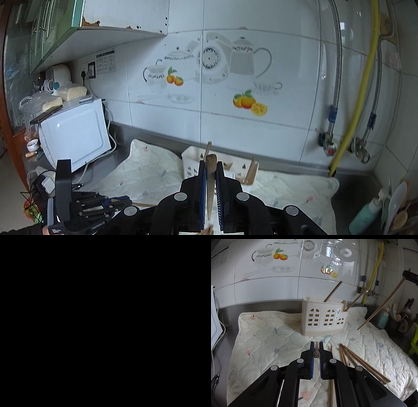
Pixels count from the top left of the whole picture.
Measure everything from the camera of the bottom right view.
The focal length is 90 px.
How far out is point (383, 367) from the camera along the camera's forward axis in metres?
0.20

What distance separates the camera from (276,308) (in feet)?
1.17

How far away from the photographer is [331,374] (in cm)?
6.6

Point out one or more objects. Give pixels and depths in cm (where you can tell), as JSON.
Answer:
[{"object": "quilted mat", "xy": [263, 338], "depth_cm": 28.7}, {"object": "cream utensil holder", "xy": [324, 318], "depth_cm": 31.9}, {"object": "teal bottle", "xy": [383, 318], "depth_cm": 46.8}, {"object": "dark utensil pot", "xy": [392, 325]}]

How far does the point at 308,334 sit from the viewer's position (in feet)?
1.12

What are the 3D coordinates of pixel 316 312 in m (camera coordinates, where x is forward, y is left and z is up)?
(0.298, -0.007, 0.037)

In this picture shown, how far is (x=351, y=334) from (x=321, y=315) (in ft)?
0.63

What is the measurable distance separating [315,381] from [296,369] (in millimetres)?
159

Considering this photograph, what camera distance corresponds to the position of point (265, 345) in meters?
0.26

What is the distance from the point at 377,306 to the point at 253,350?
0.87 m

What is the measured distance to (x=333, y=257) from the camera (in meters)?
0.33

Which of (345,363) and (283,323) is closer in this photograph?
(345,363)

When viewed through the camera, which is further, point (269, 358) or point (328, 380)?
point (269, 358)

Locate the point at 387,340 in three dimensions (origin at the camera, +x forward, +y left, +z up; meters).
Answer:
(0.348, -0.421, -0.101)

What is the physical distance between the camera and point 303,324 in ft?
1.05

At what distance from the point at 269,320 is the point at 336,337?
308 millimetres

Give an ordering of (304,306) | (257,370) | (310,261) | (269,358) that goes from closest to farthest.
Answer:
(257,370) → (269,358) → (304,306) → (310,261)

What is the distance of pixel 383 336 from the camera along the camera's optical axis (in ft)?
1.24
